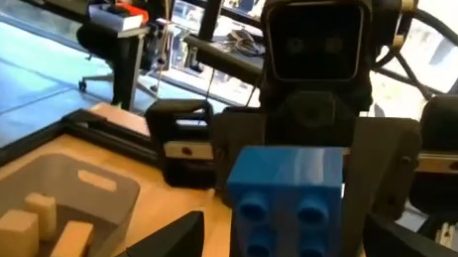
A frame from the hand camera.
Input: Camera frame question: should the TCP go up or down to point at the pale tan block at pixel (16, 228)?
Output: Down
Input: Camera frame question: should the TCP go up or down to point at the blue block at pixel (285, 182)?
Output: Up
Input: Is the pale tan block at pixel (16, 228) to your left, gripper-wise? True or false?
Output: True
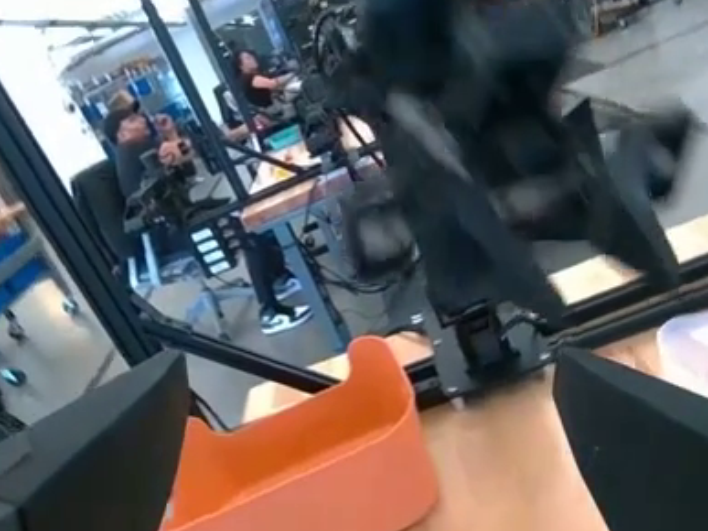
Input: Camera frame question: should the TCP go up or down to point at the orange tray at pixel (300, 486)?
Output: Down
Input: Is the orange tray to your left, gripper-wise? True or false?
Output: True
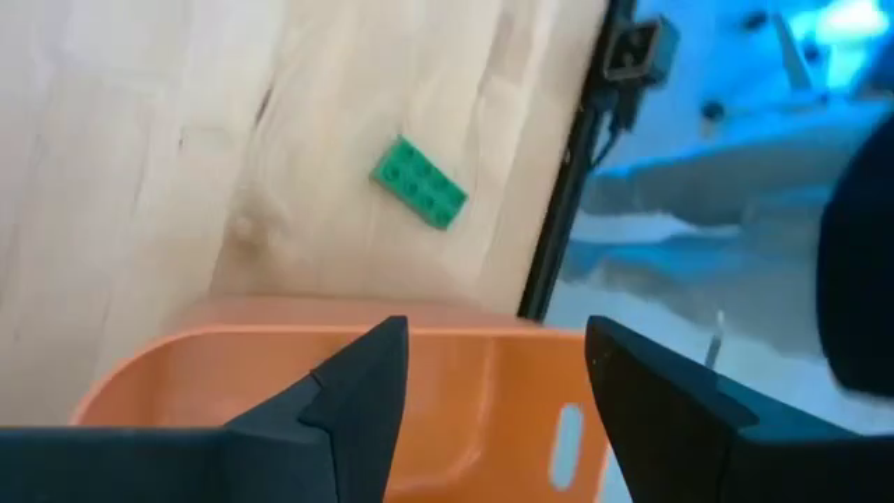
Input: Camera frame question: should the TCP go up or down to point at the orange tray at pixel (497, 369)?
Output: Down
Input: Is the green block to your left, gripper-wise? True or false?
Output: True
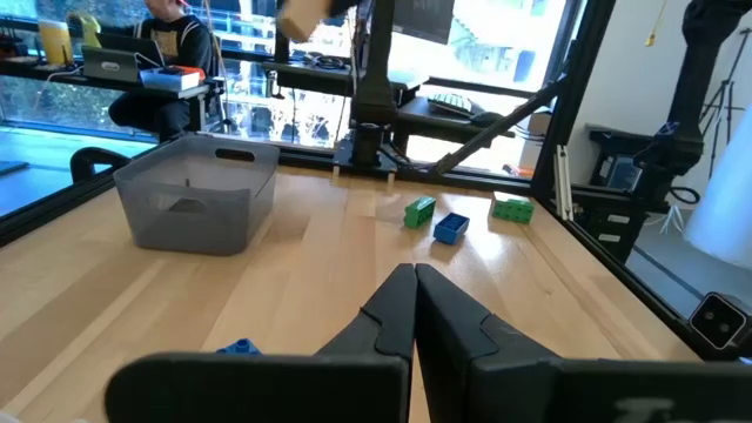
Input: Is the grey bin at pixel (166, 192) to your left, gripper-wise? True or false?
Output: True
